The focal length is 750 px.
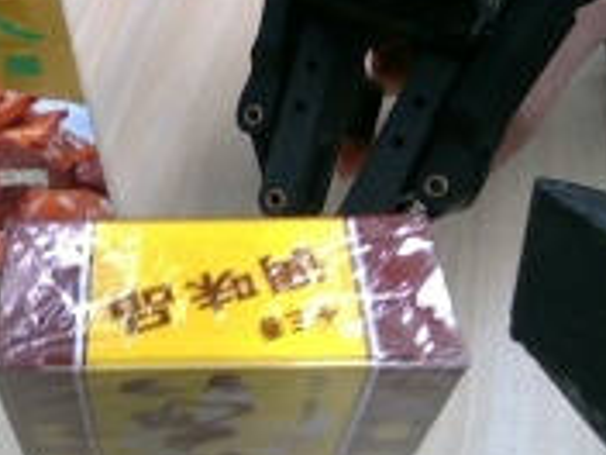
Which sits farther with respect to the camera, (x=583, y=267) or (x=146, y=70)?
(x=146, y=70)

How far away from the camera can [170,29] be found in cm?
31.9

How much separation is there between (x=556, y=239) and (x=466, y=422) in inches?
5.43

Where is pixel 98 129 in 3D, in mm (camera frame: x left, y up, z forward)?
(79, 38, 277)

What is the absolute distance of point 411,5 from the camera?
0.577 ft

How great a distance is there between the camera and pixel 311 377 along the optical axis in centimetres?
8.2

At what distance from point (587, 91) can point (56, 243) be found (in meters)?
0.284

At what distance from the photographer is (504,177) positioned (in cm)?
28.5

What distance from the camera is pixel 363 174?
18.9 cm

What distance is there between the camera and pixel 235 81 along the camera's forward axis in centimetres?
30.2

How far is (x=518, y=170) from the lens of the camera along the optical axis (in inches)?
11.32

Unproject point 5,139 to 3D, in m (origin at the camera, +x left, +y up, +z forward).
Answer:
(0.108, 0.032, 0.258)

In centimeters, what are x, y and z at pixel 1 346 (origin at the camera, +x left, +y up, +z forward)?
(3.0, -1.2, 7.2)

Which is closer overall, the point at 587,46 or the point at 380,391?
the point at 380,391

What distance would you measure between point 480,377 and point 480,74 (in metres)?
0.098

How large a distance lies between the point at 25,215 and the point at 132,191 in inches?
1.54

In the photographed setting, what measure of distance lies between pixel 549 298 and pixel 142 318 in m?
0.051

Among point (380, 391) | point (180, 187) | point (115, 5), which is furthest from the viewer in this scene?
point (115, 5)

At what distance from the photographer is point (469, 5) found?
17.2cm

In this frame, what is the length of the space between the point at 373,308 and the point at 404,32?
11.8 centimetres

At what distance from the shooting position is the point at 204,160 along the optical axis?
27.3 cm

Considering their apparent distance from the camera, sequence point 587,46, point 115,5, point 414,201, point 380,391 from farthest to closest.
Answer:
point 115,5 > point 587,46 > point 414,201 > point 380,391

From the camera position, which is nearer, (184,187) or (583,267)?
(583,267)
